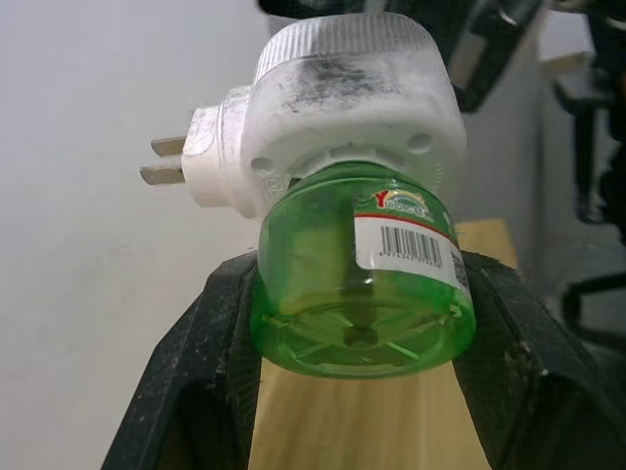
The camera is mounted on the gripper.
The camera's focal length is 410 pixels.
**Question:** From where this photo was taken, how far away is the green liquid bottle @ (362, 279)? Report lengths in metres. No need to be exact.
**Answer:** Roughly 0.06 metres.

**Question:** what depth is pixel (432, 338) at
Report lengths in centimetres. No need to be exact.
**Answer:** It's about 7 centimetres away.

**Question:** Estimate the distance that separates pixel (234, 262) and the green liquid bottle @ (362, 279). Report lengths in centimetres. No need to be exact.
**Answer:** 3 centimetres or so.

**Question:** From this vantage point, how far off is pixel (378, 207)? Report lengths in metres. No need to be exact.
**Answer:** The depth is 0.07 metres.

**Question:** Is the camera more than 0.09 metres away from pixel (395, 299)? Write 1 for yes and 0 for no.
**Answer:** 0

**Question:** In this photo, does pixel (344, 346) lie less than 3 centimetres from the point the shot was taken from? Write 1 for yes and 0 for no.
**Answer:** 0

